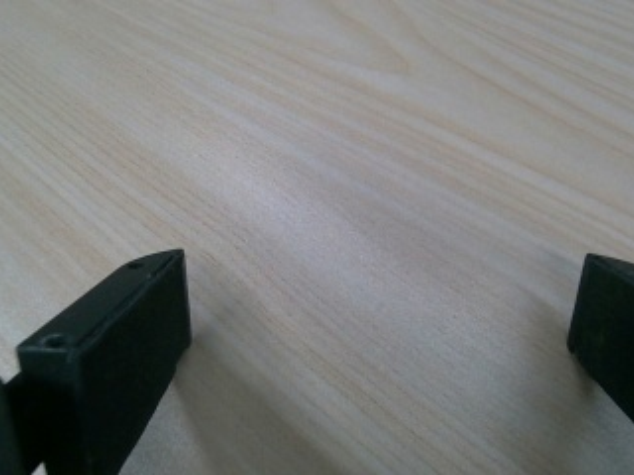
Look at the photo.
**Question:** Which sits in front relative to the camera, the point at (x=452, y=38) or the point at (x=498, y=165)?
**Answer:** point at (x=498, y=165)

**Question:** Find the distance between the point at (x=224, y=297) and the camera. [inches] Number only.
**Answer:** 4.2

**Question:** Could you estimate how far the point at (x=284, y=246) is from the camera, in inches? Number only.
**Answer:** 4.4

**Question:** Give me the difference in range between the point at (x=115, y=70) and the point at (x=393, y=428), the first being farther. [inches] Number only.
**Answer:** 2.1

